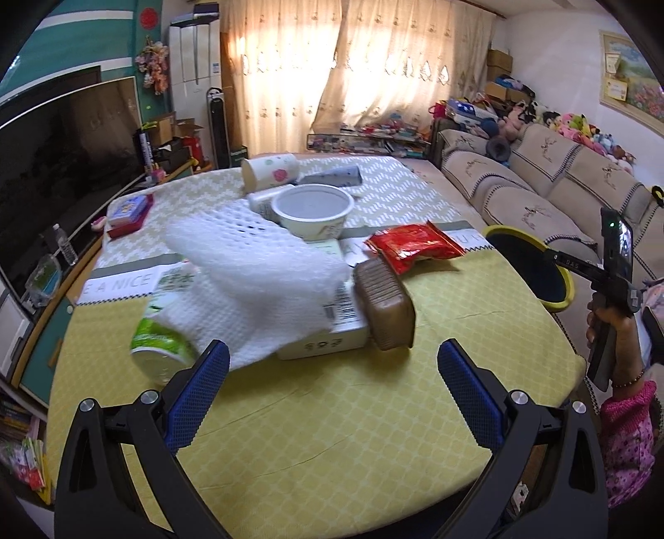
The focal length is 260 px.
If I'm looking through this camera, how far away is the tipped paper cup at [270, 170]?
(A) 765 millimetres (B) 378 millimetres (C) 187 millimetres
(B) 378 millimetres
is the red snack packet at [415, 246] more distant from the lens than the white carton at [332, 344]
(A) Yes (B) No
(A) Yes
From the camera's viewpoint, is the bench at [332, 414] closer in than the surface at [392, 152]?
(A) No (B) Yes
(B) Yes
